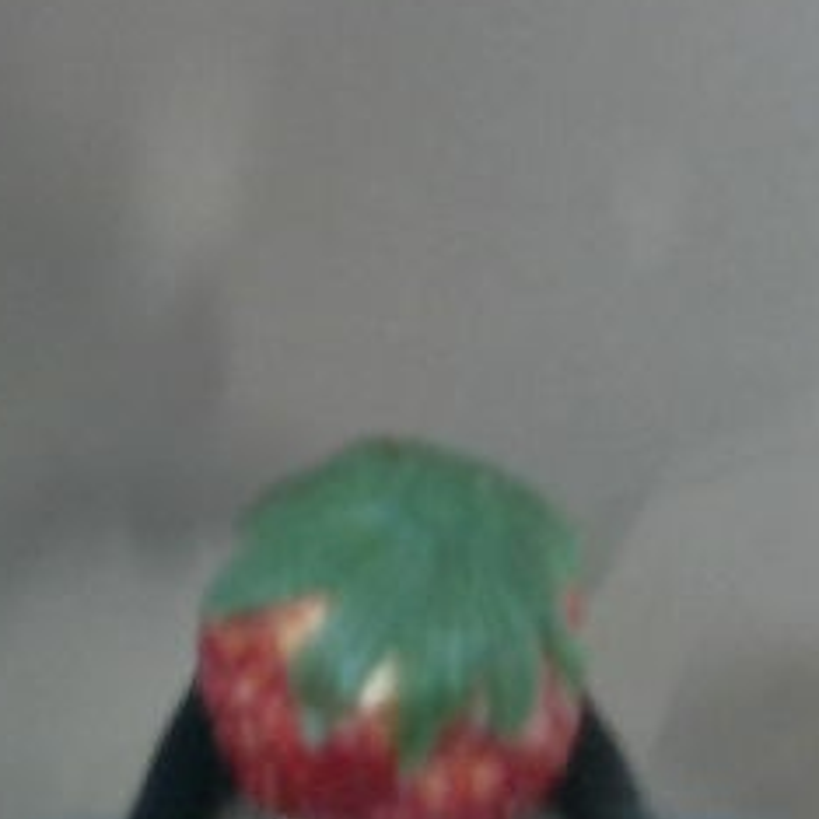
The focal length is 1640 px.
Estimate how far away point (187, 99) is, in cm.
13.2
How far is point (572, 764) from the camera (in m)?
0.131
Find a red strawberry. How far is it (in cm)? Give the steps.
Location: (390, 659)
Edges: (207, 595), (577, 688)
Span in the image = sqrt((577 - 207)**2 + (688 - 595)**2) = 382 px
Physical span ~ 3.1 cm
Depth = focal length * physical span / span in the image = 1640 * 3.1 / 382 = 13.3 cm
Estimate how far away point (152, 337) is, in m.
0.144
